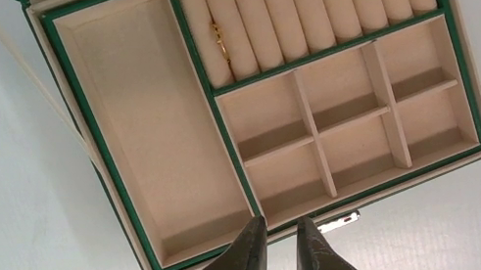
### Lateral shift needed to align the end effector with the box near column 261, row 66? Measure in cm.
1.2 to the left

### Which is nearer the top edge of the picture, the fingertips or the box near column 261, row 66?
the box near column 261, row 66

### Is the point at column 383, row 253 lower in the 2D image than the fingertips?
yes

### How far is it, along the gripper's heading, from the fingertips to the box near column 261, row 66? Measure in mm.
120

